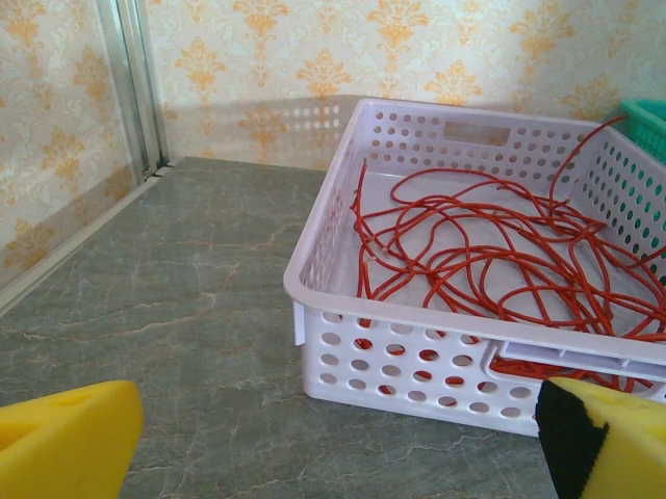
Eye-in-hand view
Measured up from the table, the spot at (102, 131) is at 0.036m.
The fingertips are 0.109m off the table.
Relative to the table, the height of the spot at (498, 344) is 0.071m.
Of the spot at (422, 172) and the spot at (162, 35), the spot at (162, 35) is higher.
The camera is 0.190m above the table.
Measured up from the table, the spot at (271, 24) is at 0.144m.
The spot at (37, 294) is 0.000m above the table.
